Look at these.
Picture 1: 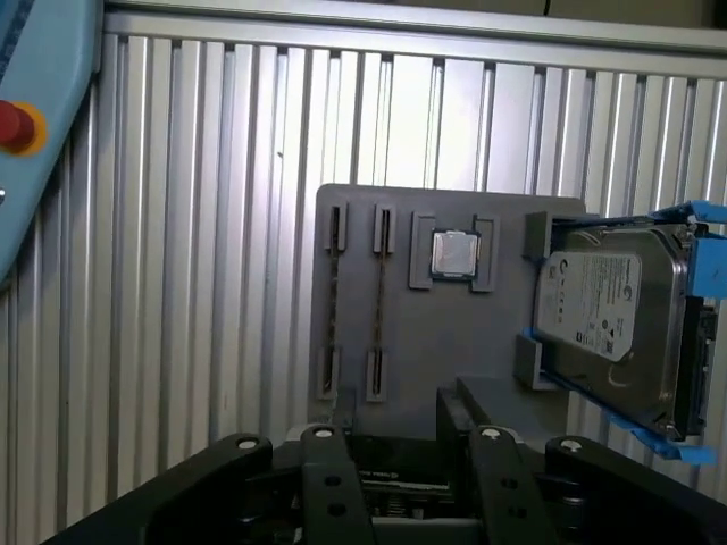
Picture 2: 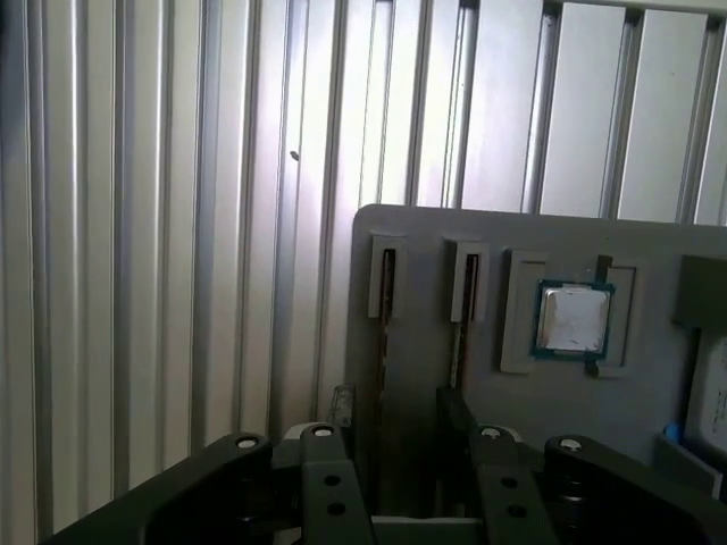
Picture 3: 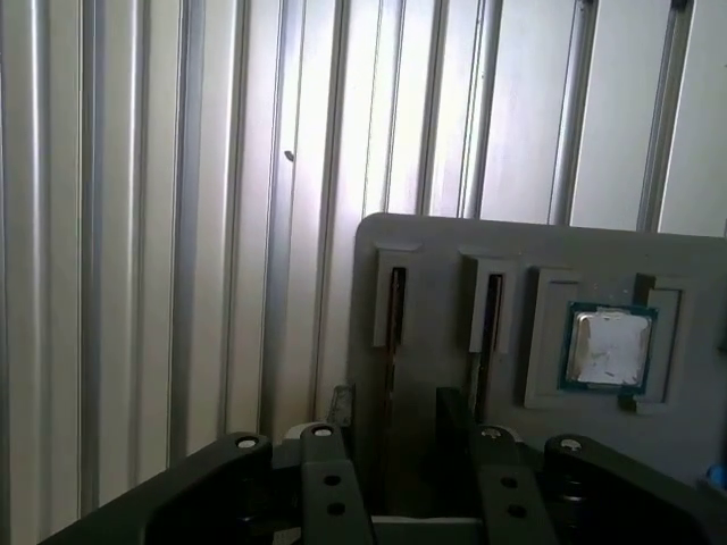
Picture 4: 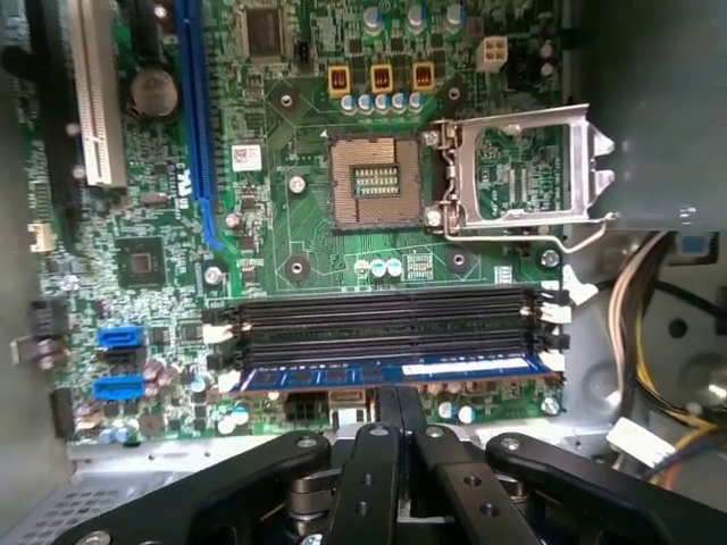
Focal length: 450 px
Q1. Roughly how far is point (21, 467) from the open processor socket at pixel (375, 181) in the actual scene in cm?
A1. Close to 19.9 centimeters.

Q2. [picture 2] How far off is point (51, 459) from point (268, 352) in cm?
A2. 12.9 centimeters or so.

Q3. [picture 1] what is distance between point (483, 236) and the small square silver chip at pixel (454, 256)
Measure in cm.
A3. Straight line: 2.6 centimeters.

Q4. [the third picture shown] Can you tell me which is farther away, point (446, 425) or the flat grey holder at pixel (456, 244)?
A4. That's the flat grey holder at pixel (456, 244).

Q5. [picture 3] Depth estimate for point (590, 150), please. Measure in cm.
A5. It's 18.7 centimeters away.

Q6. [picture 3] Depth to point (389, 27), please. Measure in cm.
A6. It's roughly 18.0 centimeters from the lens.

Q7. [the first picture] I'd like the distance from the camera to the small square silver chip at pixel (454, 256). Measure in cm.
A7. Around 33.1 centimeters.

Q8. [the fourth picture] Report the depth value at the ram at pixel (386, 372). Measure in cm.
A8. I'd say 19.5 centimeters.

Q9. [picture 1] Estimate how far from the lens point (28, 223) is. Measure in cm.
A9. Somewhere near 31.9 centimeters.

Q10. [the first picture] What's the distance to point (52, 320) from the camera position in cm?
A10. That's 35.1 centimeters.

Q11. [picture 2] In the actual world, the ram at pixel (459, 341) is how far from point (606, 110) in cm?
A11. ~13.1 centimeters

